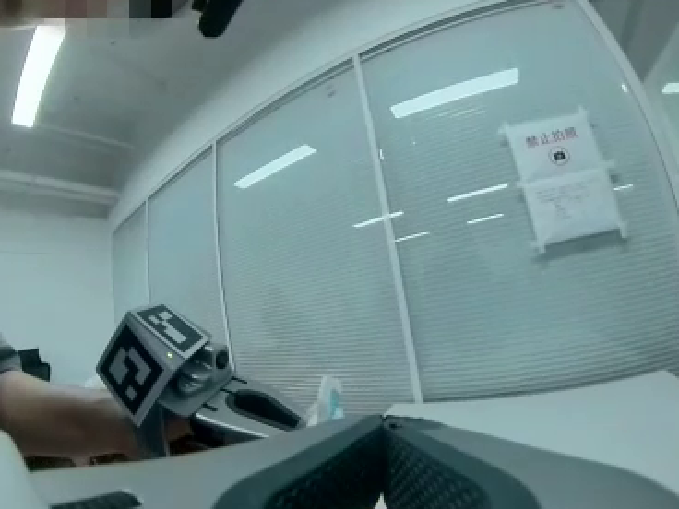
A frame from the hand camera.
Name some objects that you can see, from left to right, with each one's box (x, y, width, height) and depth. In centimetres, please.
ceiling light: [391, 68, 129, 52]; 92.4 cm
white paper sign: [504, 109, 99, 74]; 85.3 cm
white paper sign: [522, 166, 103, 85]; 83.4 cm

